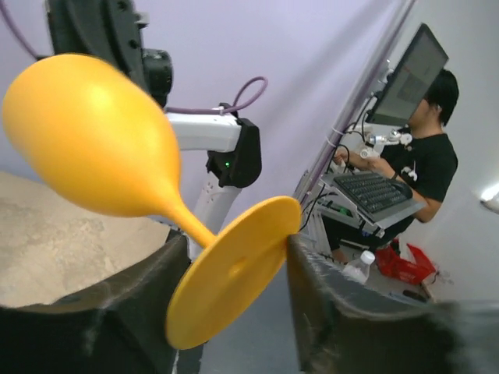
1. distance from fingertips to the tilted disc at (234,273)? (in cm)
It measures 2.6 centimetres.
